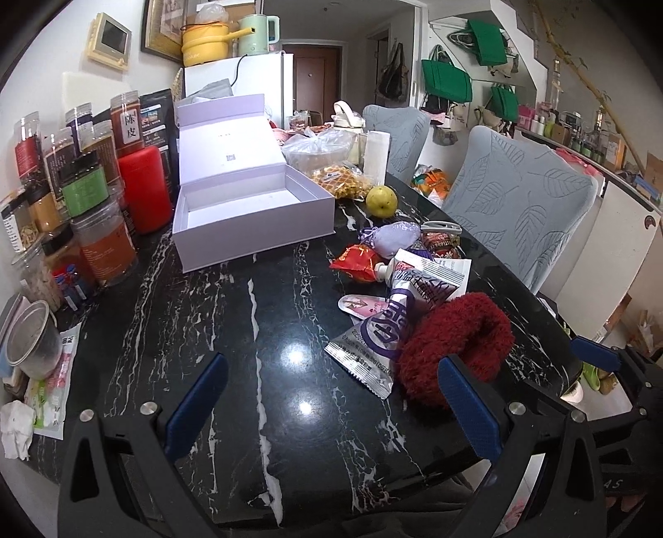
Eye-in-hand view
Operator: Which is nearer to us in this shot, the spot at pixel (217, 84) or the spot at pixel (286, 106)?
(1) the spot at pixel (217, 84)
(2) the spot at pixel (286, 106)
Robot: 1
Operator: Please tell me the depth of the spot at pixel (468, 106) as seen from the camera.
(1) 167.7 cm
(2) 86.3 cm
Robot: 1
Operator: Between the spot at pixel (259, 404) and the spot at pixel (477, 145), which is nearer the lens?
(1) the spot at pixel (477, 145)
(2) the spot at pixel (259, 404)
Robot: 2
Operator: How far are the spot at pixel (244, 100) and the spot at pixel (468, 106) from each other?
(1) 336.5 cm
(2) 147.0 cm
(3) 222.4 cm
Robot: 3
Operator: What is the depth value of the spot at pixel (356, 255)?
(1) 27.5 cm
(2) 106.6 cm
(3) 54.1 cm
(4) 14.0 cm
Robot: 1
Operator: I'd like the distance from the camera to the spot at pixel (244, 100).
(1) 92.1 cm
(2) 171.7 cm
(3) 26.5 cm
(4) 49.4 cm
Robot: 4
